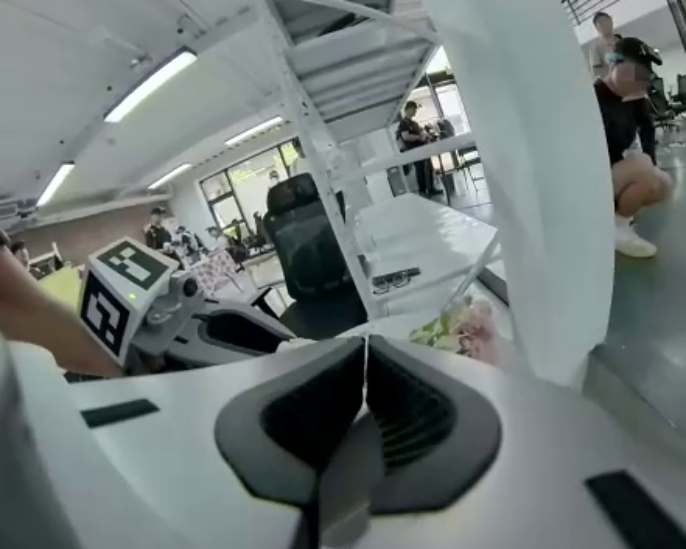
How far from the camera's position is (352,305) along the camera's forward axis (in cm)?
124.3

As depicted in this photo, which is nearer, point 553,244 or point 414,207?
point 553,244

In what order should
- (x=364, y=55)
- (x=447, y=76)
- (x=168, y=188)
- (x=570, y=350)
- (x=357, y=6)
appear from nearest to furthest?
1. (x=357, y=6)
2. (x=570, y=350)
3. (x=364, y=55)
4. (x=447, y=76)
5. (x=168, y=188)

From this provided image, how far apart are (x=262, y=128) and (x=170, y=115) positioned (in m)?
1.648

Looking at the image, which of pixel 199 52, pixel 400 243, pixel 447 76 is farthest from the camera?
pixel 447 76

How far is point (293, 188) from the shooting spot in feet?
4.296

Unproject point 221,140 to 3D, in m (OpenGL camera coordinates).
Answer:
(-2.437, 2.457, -3.857)

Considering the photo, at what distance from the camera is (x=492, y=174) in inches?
19.43

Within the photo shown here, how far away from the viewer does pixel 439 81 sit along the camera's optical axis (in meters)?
3.407

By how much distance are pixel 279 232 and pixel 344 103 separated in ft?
2.819

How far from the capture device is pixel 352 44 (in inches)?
21.02

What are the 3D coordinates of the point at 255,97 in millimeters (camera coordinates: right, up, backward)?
(-1559, 2852, -3129)

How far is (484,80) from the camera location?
1.094 feet

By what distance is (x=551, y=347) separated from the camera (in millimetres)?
526

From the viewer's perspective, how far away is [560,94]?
24.0 centimetres

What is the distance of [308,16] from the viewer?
0.729m

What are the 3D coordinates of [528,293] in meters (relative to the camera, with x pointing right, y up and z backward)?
(0.501, -0.074, -0.539)

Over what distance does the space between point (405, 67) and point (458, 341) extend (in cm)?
119.5

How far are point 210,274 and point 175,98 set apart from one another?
2.443 m

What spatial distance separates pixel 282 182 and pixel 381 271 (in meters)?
0.829

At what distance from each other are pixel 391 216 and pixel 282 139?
3.636m

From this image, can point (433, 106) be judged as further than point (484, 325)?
Yes

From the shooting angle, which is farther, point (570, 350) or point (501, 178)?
point (570, 350)
